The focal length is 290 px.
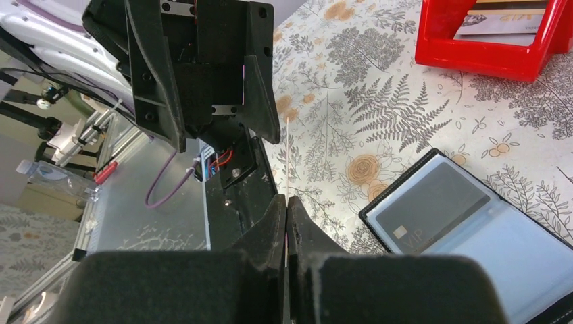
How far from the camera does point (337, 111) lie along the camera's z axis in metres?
0.411

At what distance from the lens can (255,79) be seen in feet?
0.739

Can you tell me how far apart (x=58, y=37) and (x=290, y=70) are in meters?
0.344

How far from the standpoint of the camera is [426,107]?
329 mm

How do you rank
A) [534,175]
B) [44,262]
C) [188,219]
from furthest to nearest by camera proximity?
1. [44,262]
2. [188,219]
3. [534,175]

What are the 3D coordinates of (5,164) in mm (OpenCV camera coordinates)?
(-1812, -7, 1844)

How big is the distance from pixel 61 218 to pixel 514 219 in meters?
2.547

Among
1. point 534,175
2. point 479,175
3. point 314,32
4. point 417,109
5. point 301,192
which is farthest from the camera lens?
point 314,32

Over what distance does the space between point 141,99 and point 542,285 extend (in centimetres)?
30.8

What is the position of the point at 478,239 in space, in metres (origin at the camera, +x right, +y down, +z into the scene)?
(0.150, 0.059, 0.230)

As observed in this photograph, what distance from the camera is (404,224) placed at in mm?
270

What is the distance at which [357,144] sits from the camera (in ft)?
1.186

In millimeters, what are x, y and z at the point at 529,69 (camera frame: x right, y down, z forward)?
(206, -83, 248)

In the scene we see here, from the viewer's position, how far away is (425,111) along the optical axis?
0.327 meters

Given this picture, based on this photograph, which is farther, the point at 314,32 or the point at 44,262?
the point at 44,262

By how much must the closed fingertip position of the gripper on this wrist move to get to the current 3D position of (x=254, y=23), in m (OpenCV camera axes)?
(-0.027, -0.131, 0.081)

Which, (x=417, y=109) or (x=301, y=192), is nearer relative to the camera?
(x=417, y=109)

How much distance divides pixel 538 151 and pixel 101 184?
0.948 metres

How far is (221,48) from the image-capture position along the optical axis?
239 millimetres

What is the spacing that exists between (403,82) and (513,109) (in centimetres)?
12.7

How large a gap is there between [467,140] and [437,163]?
40 mm

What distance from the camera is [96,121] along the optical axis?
1148 mm

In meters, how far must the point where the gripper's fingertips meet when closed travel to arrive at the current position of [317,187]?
0.220

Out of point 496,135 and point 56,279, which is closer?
point 496,135

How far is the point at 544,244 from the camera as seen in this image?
20.5 centimetres

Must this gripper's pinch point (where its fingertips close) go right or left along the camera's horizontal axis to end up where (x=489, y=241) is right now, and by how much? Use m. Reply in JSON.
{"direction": "right", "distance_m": 0.156}

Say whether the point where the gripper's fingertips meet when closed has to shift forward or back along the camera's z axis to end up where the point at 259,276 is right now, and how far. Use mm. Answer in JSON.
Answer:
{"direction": "back", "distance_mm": 106}
